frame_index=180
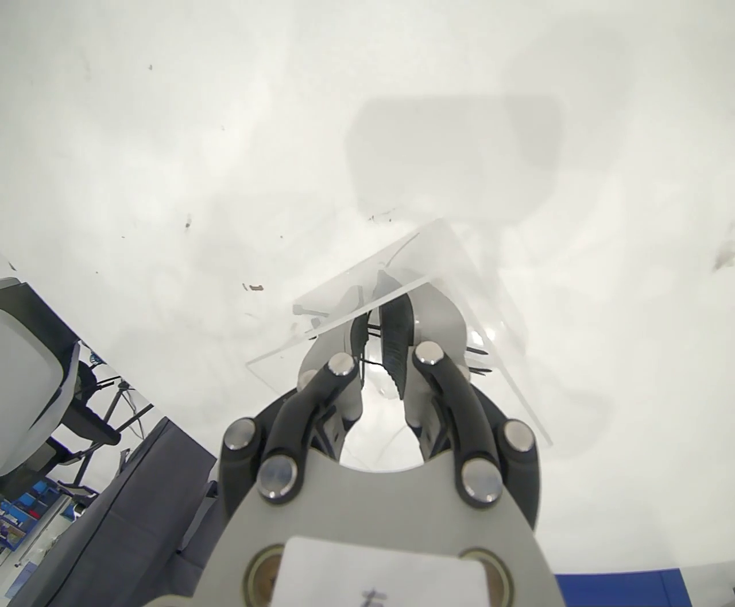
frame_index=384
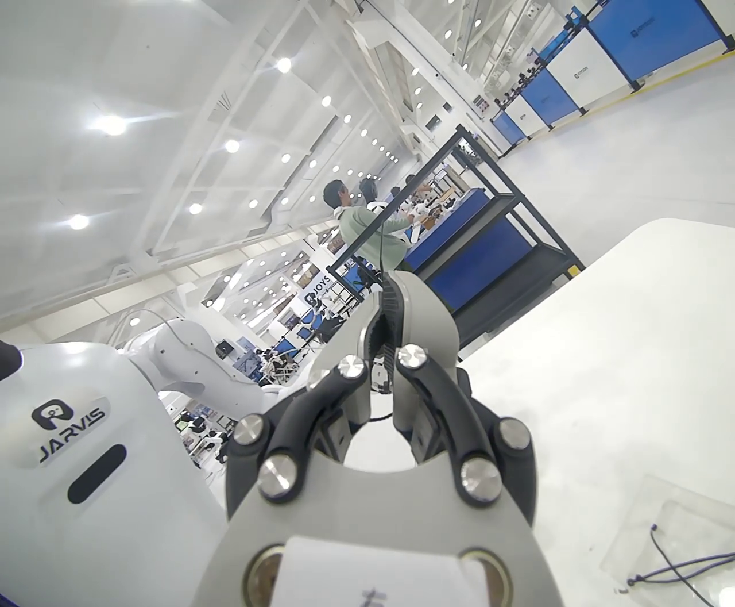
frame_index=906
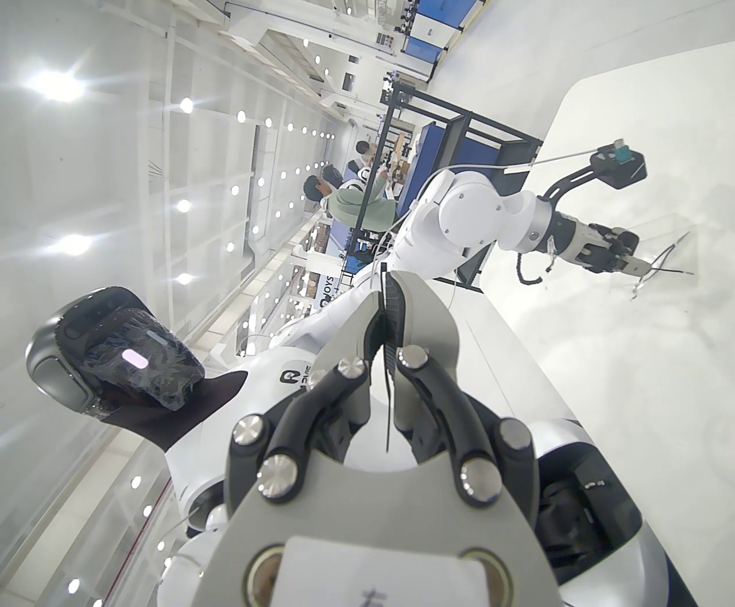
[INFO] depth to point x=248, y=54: 4.682 m
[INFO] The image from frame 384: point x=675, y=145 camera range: 1.774 m
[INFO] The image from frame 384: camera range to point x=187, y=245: 4.951 m
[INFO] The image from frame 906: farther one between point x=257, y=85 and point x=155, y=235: point x=257, y=85
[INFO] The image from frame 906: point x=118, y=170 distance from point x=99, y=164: 0.229 m
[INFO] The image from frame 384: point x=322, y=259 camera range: 5.897 m
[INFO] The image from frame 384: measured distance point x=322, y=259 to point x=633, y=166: 4.973 m
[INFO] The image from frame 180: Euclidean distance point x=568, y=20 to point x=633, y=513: 0.288 m
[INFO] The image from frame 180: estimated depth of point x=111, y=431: 1.113 m
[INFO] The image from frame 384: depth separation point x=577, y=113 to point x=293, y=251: 1.890 m
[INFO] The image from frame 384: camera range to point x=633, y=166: 2.022 m
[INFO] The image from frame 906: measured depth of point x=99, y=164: 2.844 m
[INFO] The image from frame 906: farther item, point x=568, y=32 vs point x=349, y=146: point x=349, y=146
